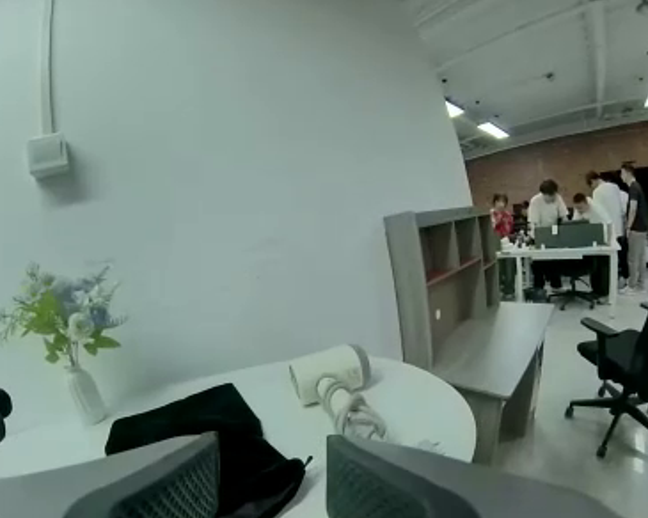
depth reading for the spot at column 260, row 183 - 75.1cm
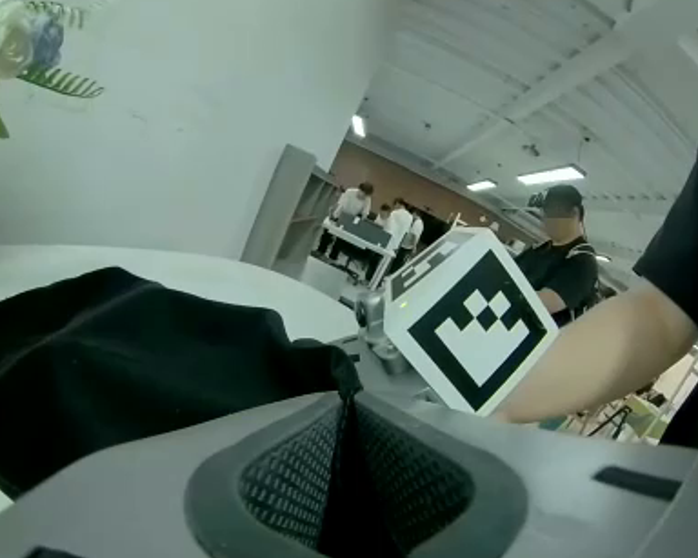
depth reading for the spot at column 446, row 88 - 267.3cm
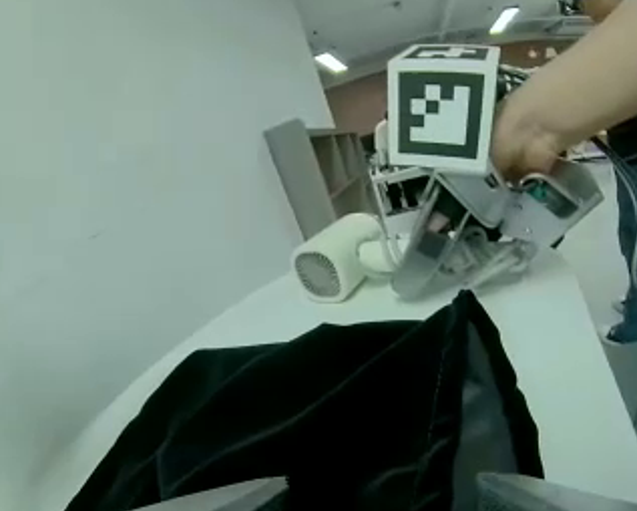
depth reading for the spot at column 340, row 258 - 31.3cm
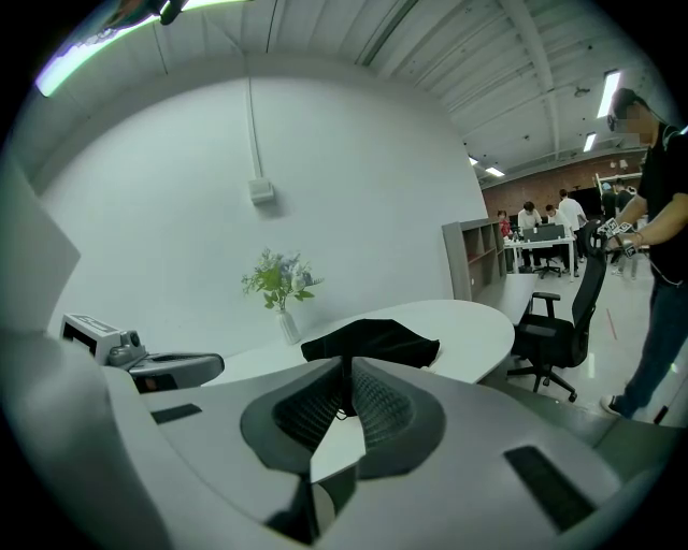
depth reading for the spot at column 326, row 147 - 67.1cm
